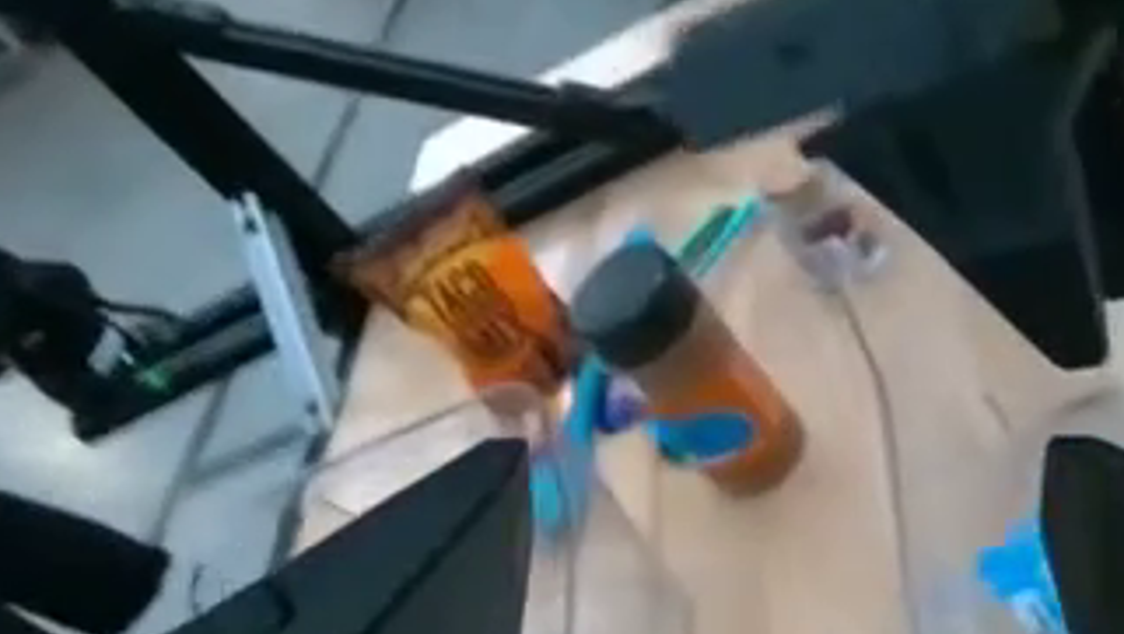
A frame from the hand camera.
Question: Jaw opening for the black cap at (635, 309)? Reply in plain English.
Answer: About 4.2 centimeters across.

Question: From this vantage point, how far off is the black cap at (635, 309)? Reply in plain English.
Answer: I'd say 39.4 centimeters.

